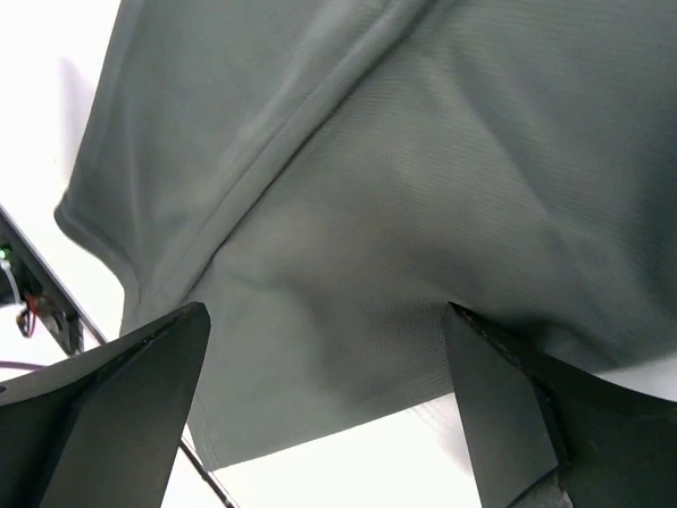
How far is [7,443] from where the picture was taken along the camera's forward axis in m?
0.061

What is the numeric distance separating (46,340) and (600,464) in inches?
22.81

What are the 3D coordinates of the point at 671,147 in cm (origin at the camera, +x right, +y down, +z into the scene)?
(7.3, -2.3, 9.6)

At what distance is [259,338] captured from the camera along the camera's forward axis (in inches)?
8.81

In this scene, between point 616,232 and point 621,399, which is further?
point 616,232

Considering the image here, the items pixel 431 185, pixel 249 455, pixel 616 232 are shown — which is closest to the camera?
pixel 616 232

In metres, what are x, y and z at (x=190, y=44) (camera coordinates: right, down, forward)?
(-0.060, -0.084, 0.181)

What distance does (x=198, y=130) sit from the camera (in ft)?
0.645

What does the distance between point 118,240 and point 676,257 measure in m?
0.289

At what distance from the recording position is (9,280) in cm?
42.4

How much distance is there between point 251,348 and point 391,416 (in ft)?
0.279

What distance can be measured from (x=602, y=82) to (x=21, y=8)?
309 mm

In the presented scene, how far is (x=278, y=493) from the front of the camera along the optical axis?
27.3 centimetres

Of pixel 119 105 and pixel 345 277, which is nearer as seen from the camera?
pixel 345 277

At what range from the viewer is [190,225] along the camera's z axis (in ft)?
0.746

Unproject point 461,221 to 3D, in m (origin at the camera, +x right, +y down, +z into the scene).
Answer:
(0.037, -0.010, 0.133)

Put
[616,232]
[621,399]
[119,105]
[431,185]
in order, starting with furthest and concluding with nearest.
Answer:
[119,105] → [431,185] → [616,232] → [621,399]

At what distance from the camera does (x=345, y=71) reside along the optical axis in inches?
5.52

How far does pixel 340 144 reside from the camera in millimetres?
152

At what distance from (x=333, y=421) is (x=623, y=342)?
13.4 centimetres

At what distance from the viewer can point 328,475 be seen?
0.750 ft

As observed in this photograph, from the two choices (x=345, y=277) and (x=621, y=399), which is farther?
(x=345, y=277)

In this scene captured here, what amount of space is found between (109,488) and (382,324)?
0.104m
